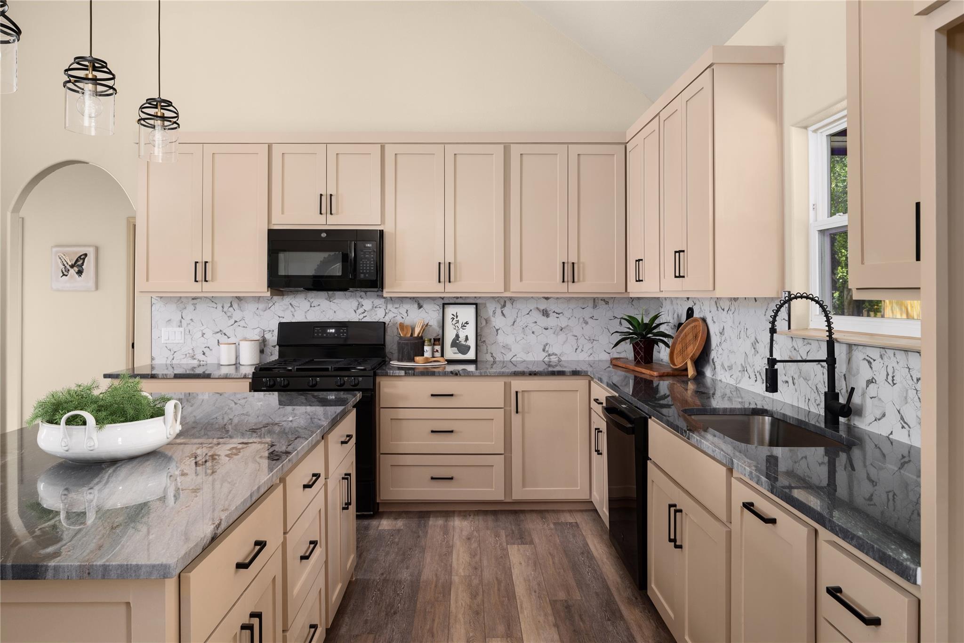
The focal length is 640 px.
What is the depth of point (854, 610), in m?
1.24
